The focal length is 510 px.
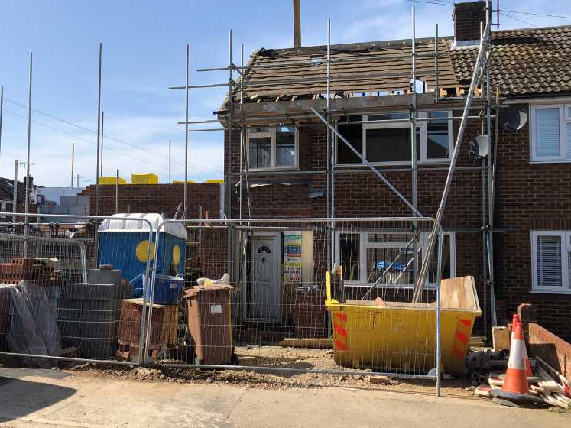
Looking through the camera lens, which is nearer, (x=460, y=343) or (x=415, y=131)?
(x=460, y=343)

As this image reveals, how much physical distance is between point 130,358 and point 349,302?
3.25 metres

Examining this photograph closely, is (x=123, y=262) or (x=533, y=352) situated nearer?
(x=533, y=352)

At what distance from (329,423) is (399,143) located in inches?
276

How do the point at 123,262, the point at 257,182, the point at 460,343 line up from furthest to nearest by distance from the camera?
the point at 257,182 > the point at 123,262 > the point at 460,343

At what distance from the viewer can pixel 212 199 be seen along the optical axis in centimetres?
1532

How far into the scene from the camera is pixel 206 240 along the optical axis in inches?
457

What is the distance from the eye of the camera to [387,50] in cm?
1253

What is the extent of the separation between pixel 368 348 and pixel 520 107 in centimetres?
609

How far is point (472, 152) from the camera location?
9.69 metres

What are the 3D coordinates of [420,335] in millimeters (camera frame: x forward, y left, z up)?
(7003, -1821, -1643)

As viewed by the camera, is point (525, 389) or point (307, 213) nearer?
point (525, 389)

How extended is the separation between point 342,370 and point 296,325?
8.06ft

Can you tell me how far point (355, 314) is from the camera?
23.4 feet

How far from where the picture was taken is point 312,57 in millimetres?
12870

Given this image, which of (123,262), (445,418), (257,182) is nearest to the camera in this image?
(445,418)

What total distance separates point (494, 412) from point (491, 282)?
162 inches

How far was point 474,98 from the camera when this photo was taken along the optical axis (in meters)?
9.60

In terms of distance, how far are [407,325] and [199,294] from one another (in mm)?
2890

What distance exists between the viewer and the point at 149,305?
22.4 ft

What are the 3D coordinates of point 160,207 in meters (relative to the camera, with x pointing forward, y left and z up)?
(14.94, 3.70, 0.19)

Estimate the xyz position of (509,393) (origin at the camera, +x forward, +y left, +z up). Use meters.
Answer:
(5.98, -2.57, -2.06)

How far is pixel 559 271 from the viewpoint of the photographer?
32.6 ft
